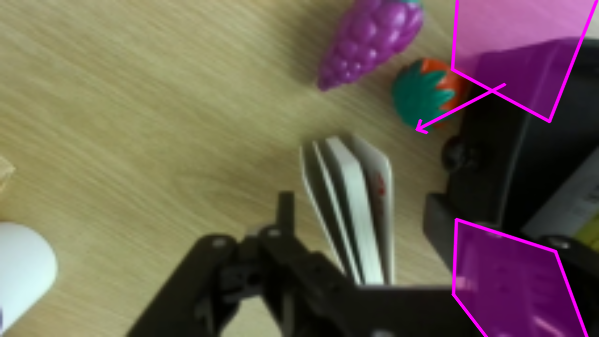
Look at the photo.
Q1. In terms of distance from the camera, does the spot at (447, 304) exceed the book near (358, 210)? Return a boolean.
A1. false

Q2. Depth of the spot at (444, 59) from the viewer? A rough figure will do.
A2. approx. 0.24 m

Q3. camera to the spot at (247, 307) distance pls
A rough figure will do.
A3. approx. 0.28 m

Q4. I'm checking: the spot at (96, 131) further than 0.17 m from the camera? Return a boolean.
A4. true

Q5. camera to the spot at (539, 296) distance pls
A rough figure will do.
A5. approx. 0.12 m

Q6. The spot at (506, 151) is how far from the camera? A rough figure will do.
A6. approx. 0.19 m

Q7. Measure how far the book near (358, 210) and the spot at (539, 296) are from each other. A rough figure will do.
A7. approx. 0.07 m

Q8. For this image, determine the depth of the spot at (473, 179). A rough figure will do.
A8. approx. 0.22 m

